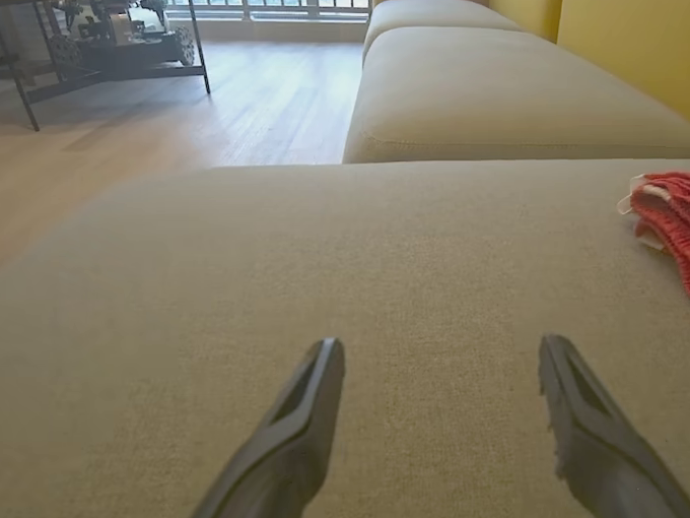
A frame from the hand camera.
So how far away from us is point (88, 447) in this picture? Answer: About 233 mm.
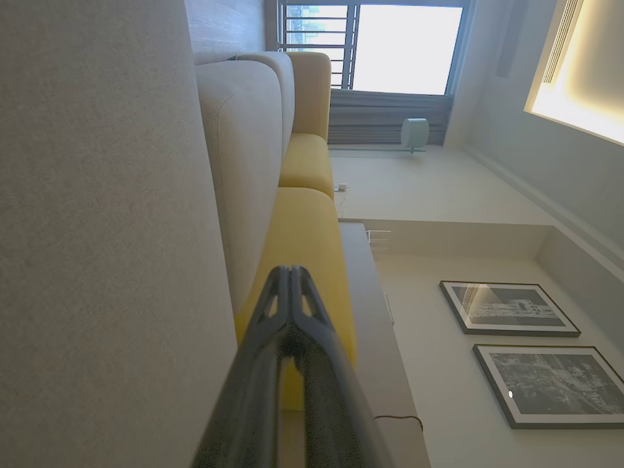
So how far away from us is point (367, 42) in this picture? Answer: About 3717 mm.
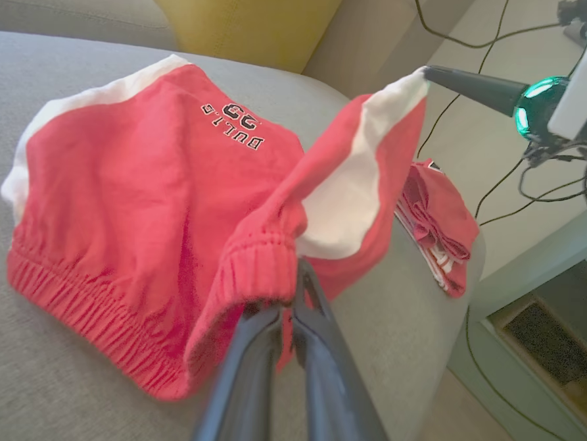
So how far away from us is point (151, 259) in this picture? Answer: About 144 mm.
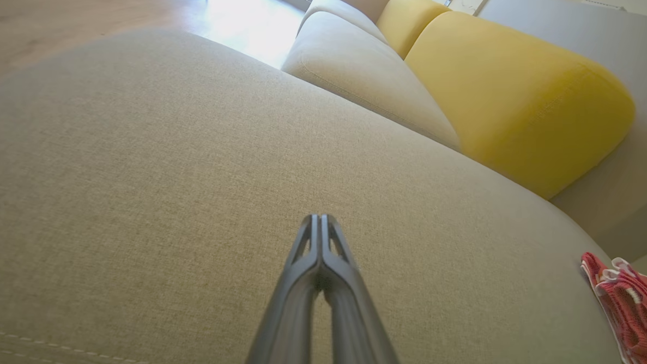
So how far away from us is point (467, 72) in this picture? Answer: About 1018 mm.
